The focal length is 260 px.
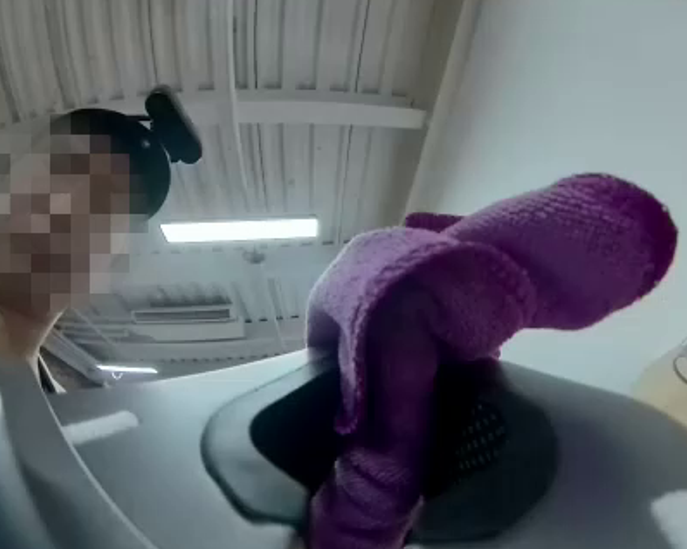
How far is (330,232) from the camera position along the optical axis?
278.8cm

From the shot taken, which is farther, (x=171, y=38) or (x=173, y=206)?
(x=173, y=206)

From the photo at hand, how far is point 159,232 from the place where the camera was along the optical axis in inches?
97.41

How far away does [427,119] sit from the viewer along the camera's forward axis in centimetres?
154.9

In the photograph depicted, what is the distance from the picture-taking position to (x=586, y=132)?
642mm

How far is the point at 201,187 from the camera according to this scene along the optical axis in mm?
2131

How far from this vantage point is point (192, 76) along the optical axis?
1.400 metres

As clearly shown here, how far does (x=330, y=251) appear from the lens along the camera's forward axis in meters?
2.909

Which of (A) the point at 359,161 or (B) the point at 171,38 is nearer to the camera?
(B) the point at 171,38

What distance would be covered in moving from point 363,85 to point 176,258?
2545 millimetres

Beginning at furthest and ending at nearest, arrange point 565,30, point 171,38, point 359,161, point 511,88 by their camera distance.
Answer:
point 359,161 > point 171,38 > point 511,88 > point 565,30

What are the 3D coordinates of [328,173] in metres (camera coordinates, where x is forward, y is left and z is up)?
(2.195, 0.147, 0.877)

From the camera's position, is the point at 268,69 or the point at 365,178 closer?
the point at 268,69

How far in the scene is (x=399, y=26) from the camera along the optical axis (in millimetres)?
1248

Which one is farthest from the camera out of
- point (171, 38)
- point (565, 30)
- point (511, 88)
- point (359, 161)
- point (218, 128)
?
point (359, 161)

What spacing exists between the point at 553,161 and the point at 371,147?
149.9 centimetres

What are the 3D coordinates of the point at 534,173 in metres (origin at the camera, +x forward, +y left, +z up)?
(0.959, -0.889, 0.446)

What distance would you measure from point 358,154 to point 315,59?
848mm

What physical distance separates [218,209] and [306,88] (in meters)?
1.375

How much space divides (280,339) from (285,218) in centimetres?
261.2

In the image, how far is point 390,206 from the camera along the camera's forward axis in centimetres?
250.3

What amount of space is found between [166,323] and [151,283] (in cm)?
78.1

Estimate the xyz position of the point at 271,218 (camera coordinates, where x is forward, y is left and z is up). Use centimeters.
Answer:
(182.7, 51.3, 38.3)
